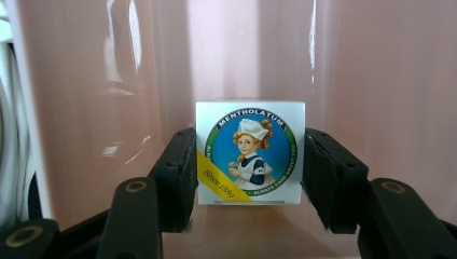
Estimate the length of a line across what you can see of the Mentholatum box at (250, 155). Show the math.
Physical span ≈ 4.3 cm
Opposite edges: (250, 100), (250, 204)
Apparent span = 204 - 100 = 104 px
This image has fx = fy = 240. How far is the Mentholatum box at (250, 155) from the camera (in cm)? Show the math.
Distance from the camera = focal length * physical span / apparent span = 240 * 4.3 / 104 = 9.9 cm
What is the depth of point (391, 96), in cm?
20.1
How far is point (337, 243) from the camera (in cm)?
22.7
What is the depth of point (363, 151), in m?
0.210
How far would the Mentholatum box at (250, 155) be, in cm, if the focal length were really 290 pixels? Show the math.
Distance from the camera = focal length * physical span / apparent span = 290 * 4.3 / 104 = 12.0 cm
